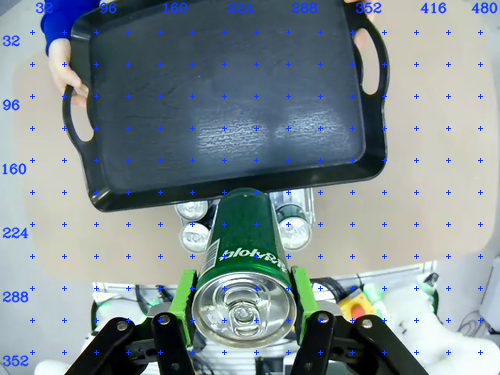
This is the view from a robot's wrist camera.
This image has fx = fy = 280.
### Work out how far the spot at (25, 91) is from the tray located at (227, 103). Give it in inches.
Around 23.5 inches.

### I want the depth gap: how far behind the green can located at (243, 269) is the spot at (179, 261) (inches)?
Around 18.4 inches.

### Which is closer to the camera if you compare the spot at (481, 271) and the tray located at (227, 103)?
The tray located at (227, 103).

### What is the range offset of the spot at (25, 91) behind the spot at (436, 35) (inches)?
Around 3.6 inches.

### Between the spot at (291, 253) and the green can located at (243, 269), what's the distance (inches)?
Around 18.1 inches.

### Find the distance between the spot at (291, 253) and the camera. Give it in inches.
Around 22.0 inches.

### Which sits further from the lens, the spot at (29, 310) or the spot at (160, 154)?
The spot at (29, 310).

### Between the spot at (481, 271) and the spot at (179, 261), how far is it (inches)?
Around 78.9 inches.

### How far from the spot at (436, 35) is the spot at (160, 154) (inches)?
Around 23.1 inches.

